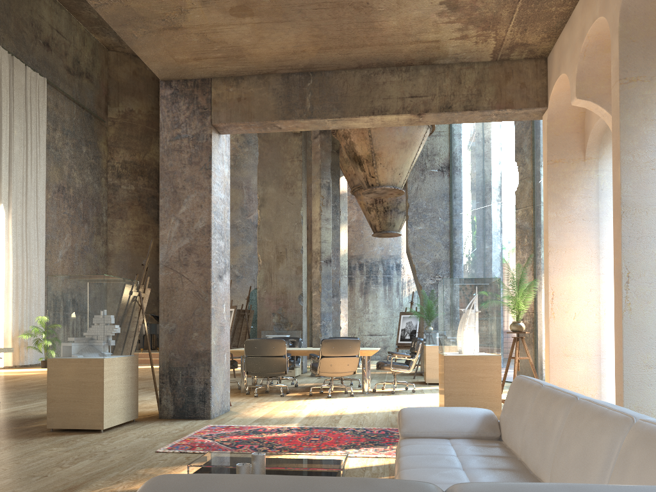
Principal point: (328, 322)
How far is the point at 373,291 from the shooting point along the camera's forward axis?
64.0ft

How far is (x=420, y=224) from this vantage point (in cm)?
1244

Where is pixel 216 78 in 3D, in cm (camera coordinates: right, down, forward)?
(-125, -275, 635)

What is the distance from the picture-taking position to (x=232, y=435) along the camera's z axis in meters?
5.27

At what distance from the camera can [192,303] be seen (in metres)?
6.34

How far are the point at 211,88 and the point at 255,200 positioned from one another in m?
14.5

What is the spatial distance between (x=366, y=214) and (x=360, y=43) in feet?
32.3

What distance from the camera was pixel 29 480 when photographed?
3717 millimetres

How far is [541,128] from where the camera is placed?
67.1ft

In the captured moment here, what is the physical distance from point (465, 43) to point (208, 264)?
3.52m

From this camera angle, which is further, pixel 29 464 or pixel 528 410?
pixel 29 464

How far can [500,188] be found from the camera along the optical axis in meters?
27.4

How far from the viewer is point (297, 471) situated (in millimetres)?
3105

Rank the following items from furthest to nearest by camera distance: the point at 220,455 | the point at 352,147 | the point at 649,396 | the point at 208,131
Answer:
the point at 352,147, the point at 208,131, the point at 649,396, the point at 220,455

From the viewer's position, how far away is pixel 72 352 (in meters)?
26.1

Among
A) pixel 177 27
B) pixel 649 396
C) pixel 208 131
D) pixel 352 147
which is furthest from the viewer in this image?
pixel 352 147

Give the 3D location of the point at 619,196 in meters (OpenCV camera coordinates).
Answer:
(2.09, -0.90, 4.03)

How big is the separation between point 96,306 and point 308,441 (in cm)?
4185

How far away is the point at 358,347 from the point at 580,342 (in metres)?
3.34

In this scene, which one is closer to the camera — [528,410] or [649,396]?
[528,410]

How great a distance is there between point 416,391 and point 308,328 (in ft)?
39.0

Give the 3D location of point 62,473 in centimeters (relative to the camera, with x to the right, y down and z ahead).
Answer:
(-183, 105, 389)

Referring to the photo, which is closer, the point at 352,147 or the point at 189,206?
the point at 189,206
